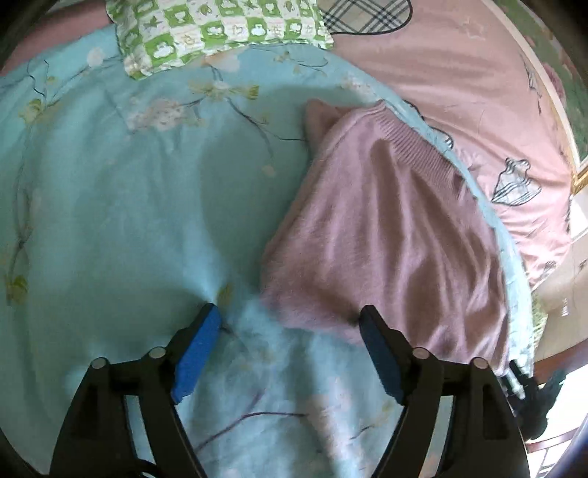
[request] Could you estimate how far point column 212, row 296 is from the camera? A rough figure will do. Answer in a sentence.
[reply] Point column 212, row 296 sits about 11 centimetres away.
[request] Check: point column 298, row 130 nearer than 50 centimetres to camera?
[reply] yes
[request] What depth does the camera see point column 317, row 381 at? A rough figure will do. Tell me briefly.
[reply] 11 centimetres or so.
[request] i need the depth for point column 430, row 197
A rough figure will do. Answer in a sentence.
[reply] The camera is 21 centimetres from point column 430, row 197.
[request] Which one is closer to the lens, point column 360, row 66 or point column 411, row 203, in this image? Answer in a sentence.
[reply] That would be point column 411, row 203.
